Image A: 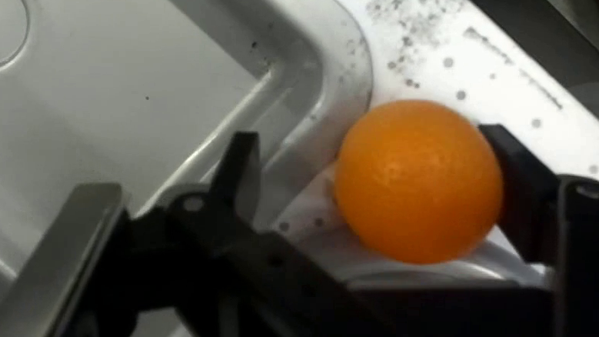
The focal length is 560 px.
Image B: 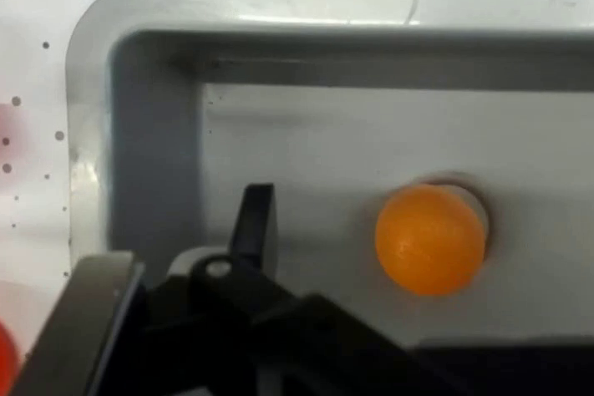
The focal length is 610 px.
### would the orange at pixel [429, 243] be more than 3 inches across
No

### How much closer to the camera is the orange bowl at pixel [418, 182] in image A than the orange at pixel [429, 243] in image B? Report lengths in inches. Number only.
2.7

